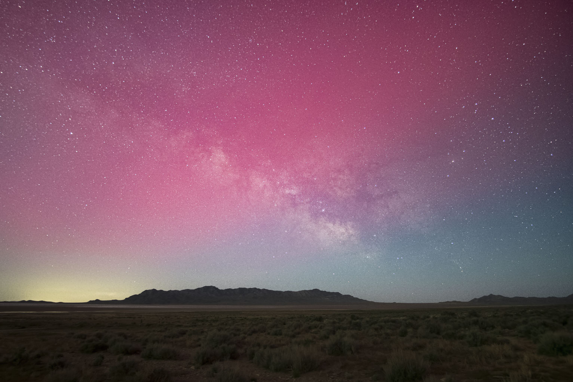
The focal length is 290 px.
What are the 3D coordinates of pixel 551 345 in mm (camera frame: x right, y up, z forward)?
(10672, -6212, 11547)

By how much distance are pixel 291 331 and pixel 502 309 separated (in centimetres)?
6164

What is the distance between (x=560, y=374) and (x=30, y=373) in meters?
18.9

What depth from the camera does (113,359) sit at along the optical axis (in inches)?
547

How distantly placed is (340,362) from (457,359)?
182 inches

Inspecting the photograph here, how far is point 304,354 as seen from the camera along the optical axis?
1173 centimetres

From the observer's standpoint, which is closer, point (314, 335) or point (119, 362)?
point (119, 362)

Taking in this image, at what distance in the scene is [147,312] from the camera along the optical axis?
71.9 m

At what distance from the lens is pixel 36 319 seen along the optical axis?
42.2 meters

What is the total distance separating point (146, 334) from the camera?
23.0 m

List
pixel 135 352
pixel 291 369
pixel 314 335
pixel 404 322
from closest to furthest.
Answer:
1. pixel 291 369
2. pixel 135 352
3. pixel 314 335
4. pixel 404 322

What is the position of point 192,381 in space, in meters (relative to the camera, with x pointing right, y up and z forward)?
(-3.36, -6.79, 10.22)

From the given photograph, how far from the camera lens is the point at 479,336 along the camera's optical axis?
1498 centimetres

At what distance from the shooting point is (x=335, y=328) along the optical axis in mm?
23078

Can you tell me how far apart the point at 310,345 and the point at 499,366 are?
7938 mm

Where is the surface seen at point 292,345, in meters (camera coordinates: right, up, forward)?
(0.32, -8.04, 14.91)

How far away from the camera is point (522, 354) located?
1178cm

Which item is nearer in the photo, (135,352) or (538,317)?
(135,352)

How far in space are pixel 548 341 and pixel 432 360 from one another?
16.8 ft

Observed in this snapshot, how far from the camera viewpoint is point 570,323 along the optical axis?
2088cm

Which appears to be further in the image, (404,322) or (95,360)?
(404,322)

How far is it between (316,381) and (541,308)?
66.4 m

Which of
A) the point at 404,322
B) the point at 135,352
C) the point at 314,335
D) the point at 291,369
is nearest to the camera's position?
the point at 291,369
